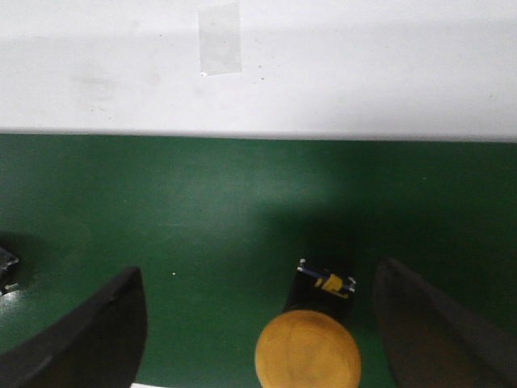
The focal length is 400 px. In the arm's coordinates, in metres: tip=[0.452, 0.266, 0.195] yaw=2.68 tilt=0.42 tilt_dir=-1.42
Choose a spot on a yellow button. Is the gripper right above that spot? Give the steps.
Yellow button: pixel (305, 351)
Where the gripper would land: (312, 239)
Offset right in the image ~ 0.006 m
Offset up in the image ~ -0.030 m
Image right, in the arm's axes = (cos(yaw), sin(yaw)) = (cos(2.68), sin(2.68)) = (-0.895, 0.445)
Image up, in the arm's axes = (-sin(yaw), cos(yaw)) = (-0.445, -0.895)
Move = offset right * image right + offset up * image up = 0.006 * (-0.895, 0.445) + (-0.030) * (-0.445, -0.895) = (0.008, 0.030) m
Goal = tip + move = (0.452, 0.266) + (0.008, 0.030) = (0.460, 0.296) m
Length of the move = sqrt(0.008**2 + 0.030**2) = 0.031 m
Lined up (within 0.02 m)? 0.031 >= 0.02, so no
